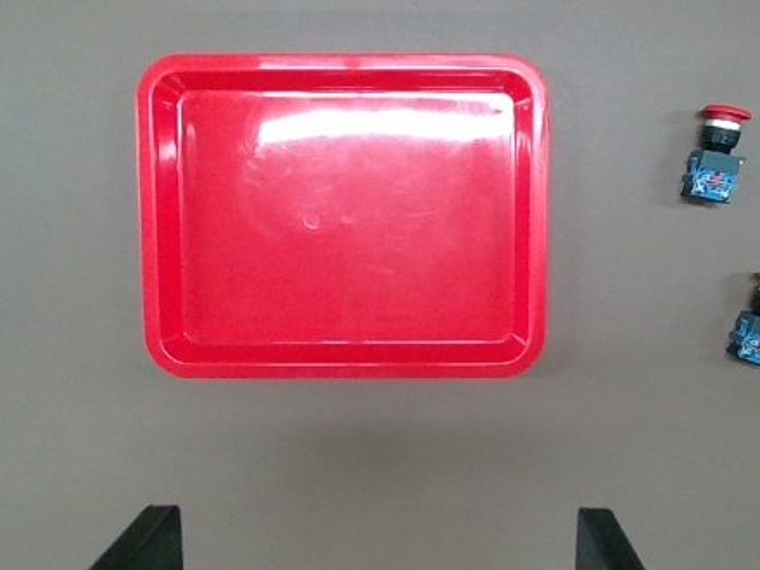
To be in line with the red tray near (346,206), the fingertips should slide 2.2 in to the left.
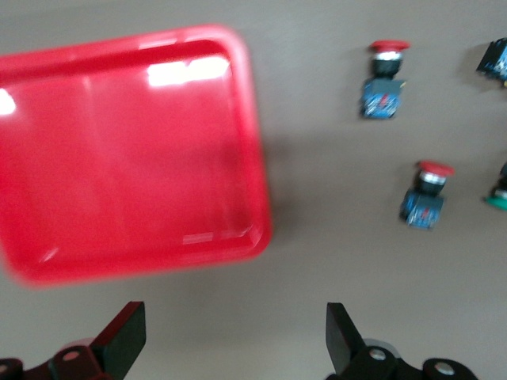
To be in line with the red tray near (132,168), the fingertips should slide 5.5 in to the left.
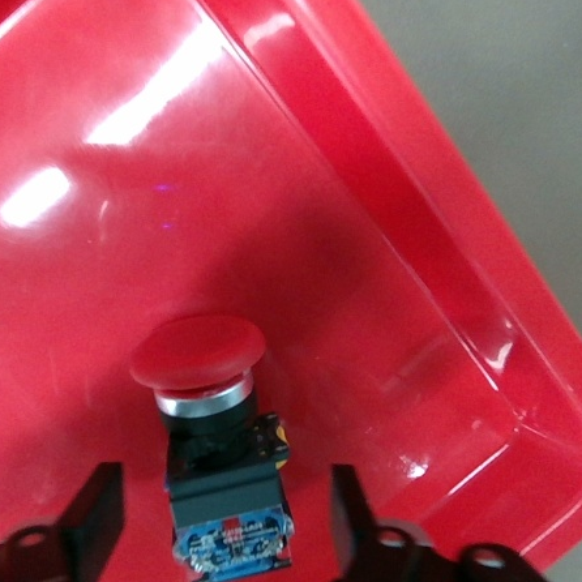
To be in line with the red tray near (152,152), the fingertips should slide 0.8 in to the left.
